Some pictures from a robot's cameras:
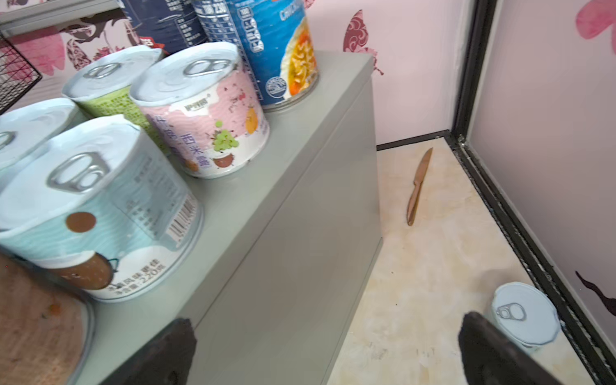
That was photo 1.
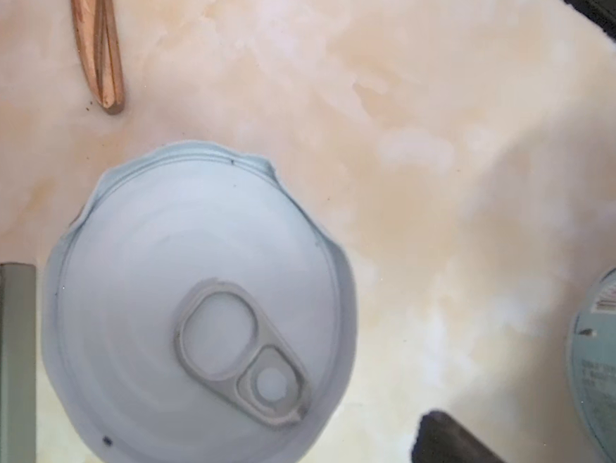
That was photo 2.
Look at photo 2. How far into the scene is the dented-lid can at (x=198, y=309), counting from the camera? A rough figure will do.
11 cm
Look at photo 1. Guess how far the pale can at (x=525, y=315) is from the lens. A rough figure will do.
35 cm
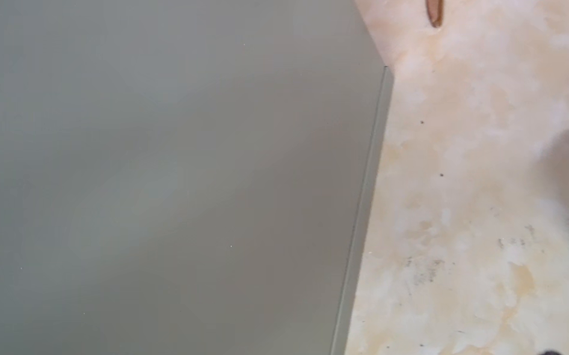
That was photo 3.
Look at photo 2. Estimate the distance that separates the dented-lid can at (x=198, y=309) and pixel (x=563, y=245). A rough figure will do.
13 cm
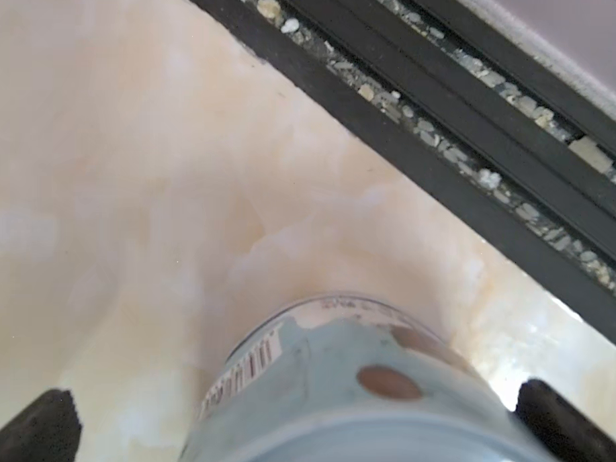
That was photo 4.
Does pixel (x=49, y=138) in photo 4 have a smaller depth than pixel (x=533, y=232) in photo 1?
yes
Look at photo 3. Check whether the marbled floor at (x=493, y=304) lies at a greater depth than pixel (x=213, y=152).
yes
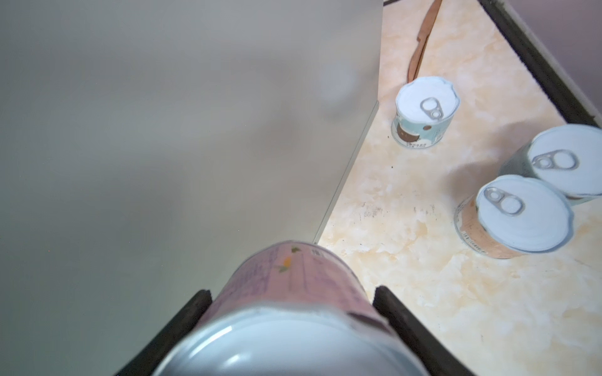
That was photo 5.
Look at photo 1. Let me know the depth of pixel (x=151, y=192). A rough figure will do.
14 cm
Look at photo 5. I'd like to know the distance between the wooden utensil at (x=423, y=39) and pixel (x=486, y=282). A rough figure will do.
38 cm
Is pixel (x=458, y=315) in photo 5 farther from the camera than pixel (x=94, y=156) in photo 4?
yes
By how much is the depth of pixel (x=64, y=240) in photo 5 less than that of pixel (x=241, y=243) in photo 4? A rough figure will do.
5 cm
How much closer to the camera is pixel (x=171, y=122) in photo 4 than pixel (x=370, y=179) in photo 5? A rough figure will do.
21 cm
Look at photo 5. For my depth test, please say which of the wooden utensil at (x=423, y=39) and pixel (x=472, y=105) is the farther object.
the wooden utensil at (x=423, y=39)
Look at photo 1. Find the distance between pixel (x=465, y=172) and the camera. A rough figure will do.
58 cm
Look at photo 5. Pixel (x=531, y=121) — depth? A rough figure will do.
29 cm
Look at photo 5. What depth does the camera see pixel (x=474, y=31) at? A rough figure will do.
36 cm
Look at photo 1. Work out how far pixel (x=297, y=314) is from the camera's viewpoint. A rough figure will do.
28 cm
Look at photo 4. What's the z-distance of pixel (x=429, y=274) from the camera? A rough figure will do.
13 cm
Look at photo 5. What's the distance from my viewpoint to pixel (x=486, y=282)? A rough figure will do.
24 cm
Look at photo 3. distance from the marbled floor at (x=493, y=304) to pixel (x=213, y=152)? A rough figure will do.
21 cm
